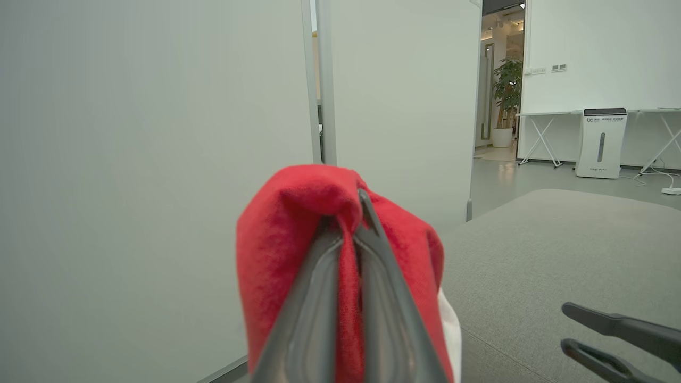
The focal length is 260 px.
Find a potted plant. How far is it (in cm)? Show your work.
Pixel: (509, 72)
Edge pixels: (505, 146), (508, 57)
Span in the image = sqrt((508 - 505)^2 + (146 - 57)^2) = 89 px
Actual span: about 137.9 cm
Depth = focal length * actual span / span in the image = 260 * 137.9 / 89 = 402.9 cm
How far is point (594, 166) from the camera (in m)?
2.693
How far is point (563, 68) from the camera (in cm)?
294.0
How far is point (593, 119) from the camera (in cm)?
259.2
